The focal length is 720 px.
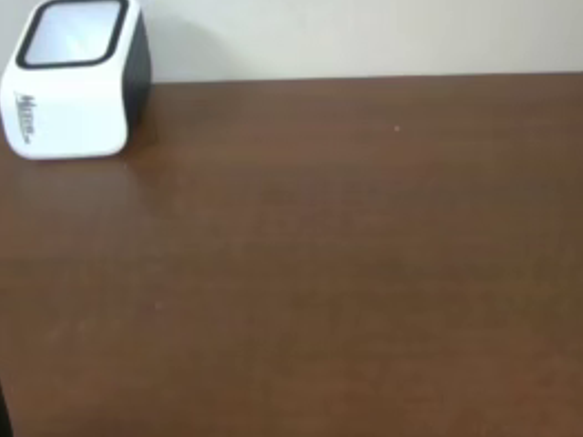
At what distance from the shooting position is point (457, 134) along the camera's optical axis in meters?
0.524

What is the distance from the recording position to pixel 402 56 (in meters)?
0.615

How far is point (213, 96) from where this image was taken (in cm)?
62.6

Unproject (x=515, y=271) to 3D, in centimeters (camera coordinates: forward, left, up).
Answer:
(38.9, -12.3, -2.9)

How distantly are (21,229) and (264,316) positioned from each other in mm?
191

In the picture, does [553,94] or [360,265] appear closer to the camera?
[360,265]

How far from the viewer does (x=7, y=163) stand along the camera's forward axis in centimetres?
55.9

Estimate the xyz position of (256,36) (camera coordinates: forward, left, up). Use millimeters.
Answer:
(624, 30, 160)

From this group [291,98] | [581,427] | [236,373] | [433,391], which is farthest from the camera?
[291,98]

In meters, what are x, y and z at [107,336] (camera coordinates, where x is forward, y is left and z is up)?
(0.384, 0.092, -0.059)

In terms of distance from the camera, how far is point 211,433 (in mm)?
324

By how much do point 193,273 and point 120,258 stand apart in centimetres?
5.1

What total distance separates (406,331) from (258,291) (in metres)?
0.087

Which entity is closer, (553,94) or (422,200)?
(422,200)

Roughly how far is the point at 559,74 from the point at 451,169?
0.188 metres

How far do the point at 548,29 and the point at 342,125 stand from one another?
0.655 ft

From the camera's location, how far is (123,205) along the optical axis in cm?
48.9

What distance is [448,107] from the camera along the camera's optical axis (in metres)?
0.561

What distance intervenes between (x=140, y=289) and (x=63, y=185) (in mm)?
145

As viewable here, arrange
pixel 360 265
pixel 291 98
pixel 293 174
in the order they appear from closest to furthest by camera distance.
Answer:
pixel 360 265
pixel 293 174
pixel 291 98

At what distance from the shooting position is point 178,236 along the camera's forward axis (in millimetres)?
452

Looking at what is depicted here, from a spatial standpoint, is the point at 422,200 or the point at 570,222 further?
the point at 422,200

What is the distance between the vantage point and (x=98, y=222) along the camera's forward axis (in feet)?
1.564
